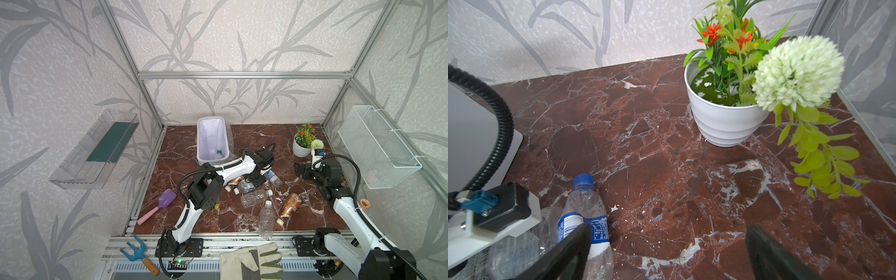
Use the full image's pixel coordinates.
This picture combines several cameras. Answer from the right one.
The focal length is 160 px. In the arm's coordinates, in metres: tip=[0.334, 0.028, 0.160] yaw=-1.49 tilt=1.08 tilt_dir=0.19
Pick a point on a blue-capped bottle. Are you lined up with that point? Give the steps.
Blue-capped bottle: at (583, 211)
Going straight down, the gripper lands at: (686, 246)
Gap right in the image ~ -0.142 m
Gap up in the image ~ 0.042 m
Image right, in the arm's axes = (cos(yaw), sin(yaw)) = (cos(-1.49), sin(-1.49)) = (0.081, -0.997)
Image up, in the arm's axes = (-sin(yaw), cos(yaw)) = (0.997, 0.081)
Move = gap right * image right + gap up * image up = -0.142 * (0.081, -0.997) + 0.042 * (0.997, 0.081) = (0.030, 0.145) m
Target = tip + move = (0.334, 0.028) + (0.030, 0.145) = (0.364, 0.173) m
Length of the move = sqrt(0.030**2 + 0.145**2) = 0.148 m
Lined up (within 0.02 m)? 0.148 >= 0.02, so no
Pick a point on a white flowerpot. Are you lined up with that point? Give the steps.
White flowerpot: at (721, 124)
Going straight down, the gripper lands at: (686, 246)
Gap right in the image ~ 0.064 m
Gap up in the image ~ 0.122 m
Image right, in the arm's axes = (cos(yaw), sin(yaw)) = (cos(-1.49), sin(-1.49)) = (0.081, -0.997)
Image up, in the arm's axes = (-sin(yaw), cos(yaw)) = (0.997, 0.081)
Move = gap right * image right + gap up * image up = 0.064 * (0.081, -0.997) + 0.122 * (0.997, 0.081) = (0.127, -0.054) m
Target = tip + move = (0.334, 0.028) + (0.127, -0.054) = (0.461, -0.026) m
Length of the move = sqrt(0.127**2 + (-0.054)**2) = 0.138 m
Lined up (within 0.02 m)? 0.138 >= 0.02, so no
